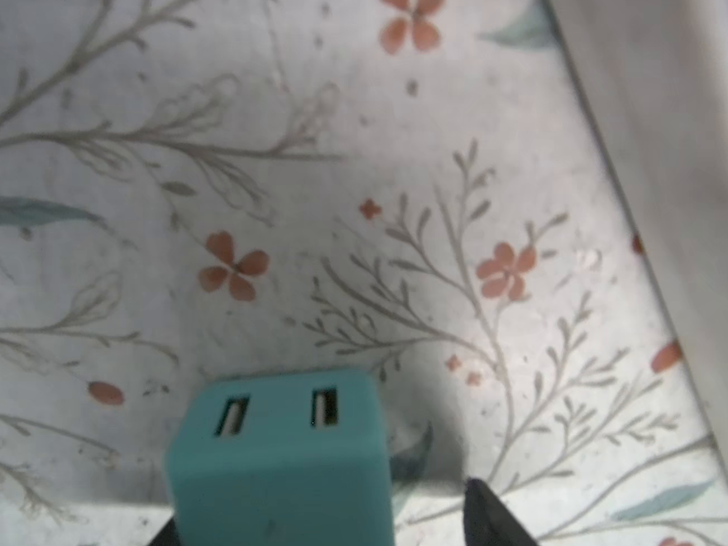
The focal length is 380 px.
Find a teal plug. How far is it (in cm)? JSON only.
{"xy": [278, 472], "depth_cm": 6.6}
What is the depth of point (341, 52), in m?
0.067
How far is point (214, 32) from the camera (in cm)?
6.5
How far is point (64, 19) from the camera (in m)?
0.064
